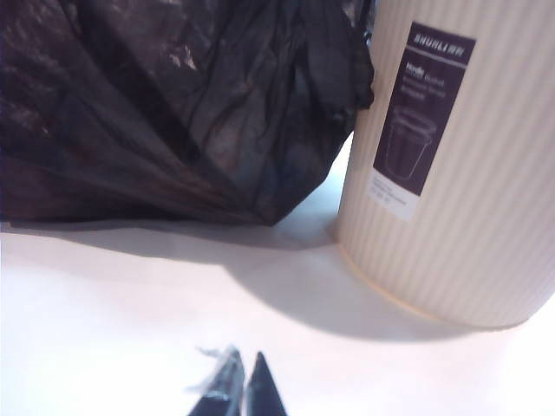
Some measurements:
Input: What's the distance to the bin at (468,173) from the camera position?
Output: Around 9.3in.
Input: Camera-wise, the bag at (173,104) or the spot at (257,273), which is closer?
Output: The bag at (173,104) is closest.
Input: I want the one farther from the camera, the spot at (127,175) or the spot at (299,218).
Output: It would be the spot at (299,218).
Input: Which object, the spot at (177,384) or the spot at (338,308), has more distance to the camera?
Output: The spot at (338,308) is the farther one.
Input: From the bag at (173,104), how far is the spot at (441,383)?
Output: Somewhere around 9.9in.
